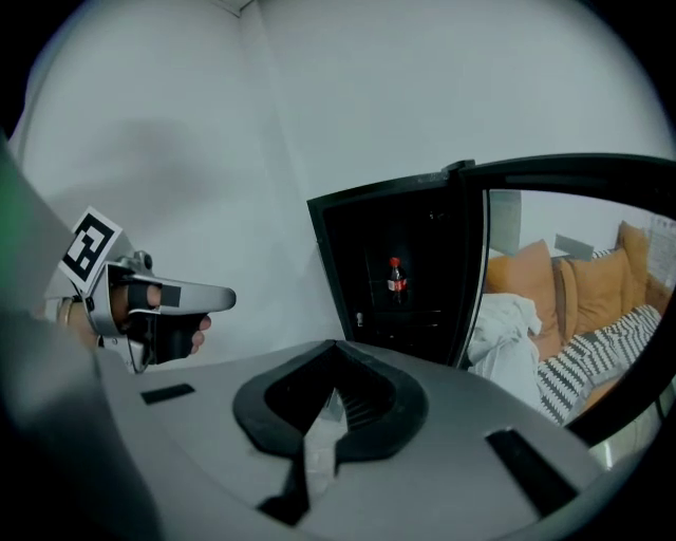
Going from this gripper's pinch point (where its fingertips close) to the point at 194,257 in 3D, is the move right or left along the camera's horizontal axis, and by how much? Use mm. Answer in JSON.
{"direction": "left", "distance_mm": 432}

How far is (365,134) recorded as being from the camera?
1.782 ft

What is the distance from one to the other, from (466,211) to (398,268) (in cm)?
24.7

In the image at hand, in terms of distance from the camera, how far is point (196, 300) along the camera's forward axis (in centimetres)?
11.3

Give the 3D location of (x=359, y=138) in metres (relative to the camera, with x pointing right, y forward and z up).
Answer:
(0.092, 0.558, 0.526)

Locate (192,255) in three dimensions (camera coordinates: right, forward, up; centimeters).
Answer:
(-44.2, 39.0, 3.2)

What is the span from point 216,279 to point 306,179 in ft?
1.898

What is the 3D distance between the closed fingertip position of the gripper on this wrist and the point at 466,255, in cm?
33.0

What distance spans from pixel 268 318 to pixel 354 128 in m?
0.897

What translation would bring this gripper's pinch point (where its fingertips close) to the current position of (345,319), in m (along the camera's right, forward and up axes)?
(0.034, 0.399, -0.123)

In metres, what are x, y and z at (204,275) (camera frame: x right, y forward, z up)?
(-0.423, 0.422, -0.030)

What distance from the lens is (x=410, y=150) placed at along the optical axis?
51.8 centimetres

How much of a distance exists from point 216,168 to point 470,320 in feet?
3.004

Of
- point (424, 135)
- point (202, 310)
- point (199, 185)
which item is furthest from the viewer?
point (424, 135)

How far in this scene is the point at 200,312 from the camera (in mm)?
115

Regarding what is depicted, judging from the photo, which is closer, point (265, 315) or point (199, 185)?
point (199, 185)

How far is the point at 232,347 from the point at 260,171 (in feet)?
2.467

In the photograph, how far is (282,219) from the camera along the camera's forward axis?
2.481 feet

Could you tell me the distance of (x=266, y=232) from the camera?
2.235ft

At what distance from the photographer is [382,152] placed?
0.556 m

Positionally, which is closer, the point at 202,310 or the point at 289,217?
the point at 202,310

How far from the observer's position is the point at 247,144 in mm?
562

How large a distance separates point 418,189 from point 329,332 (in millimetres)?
924

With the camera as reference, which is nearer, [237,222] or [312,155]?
[237,222]

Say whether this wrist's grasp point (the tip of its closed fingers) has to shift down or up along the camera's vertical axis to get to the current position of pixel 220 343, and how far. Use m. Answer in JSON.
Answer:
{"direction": "down", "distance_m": 0.213}

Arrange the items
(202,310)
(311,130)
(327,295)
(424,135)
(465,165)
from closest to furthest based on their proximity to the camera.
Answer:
1. (202,310)
2. (465,165)
3. (424,135)
4. (311,130)
5. (327,295)

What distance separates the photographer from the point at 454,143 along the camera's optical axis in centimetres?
44.4
